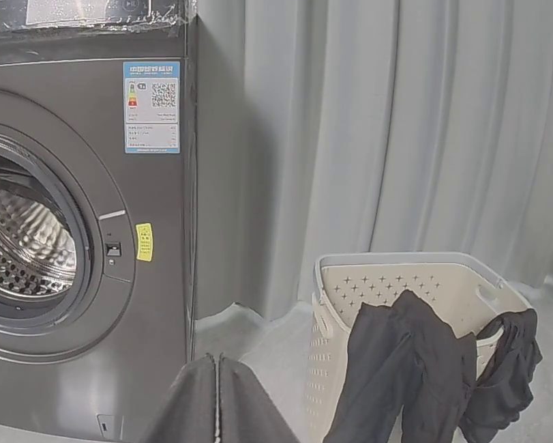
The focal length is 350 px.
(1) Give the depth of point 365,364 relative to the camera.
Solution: 19.2 in
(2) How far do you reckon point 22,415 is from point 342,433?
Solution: 23.6 in
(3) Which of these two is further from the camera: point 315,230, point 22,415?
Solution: point 315,230
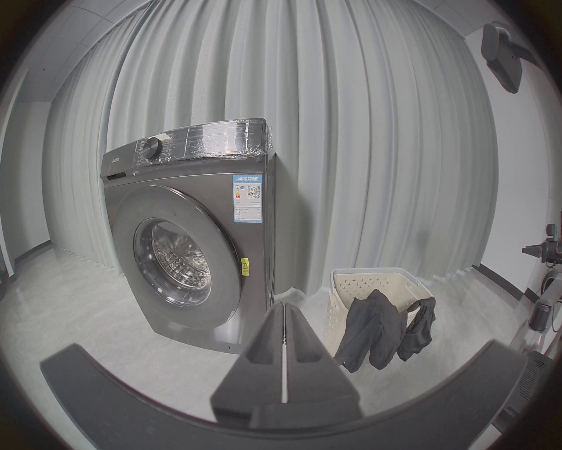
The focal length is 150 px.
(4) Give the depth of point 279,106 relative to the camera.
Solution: 24.2 in
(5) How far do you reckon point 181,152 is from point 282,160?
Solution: 18.9 in
